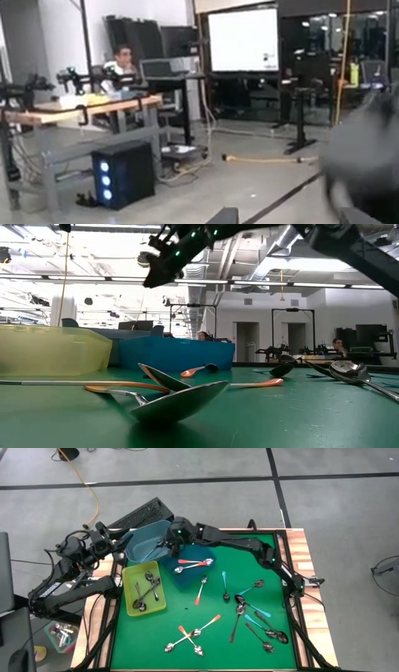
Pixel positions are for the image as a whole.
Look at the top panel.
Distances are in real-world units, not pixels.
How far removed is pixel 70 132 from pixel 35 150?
0.320 meters

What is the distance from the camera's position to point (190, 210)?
3.139 metres

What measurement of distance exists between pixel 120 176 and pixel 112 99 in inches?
24.90

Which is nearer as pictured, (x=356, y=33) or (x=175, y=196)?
(x=175, y=196)

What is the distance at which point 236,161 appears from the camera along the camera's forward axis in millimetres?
4302

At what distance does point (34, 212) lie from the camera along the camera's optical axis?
3.319 m

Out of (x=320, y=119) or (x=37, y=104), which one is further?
(x=320, y=119)

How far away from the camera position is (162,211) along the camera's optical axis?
3156 millimetres

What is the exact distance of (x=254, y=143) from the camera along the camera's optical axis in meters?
4.928

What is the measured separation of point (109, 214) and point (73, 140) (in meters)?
0.675

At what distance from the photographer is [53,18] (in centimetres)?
465.8

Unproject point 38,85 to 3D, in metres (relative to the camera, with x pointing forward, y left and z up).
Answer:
(3.348, 1.197, 0.182)

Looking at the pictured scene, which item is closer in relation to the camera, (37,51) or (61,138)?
(61,138)

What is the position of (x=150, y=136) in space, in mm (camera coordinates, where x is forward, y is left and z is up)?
(3629, 400, -217)

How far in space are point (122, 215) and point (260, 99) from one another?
298.5cm

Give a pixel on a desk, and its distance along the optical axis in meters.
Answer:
(91, 108), 3.237 meters

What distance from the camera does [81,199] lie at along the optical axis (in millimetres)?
3446

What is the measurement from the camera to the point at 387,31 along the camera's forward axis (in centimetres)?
428.9
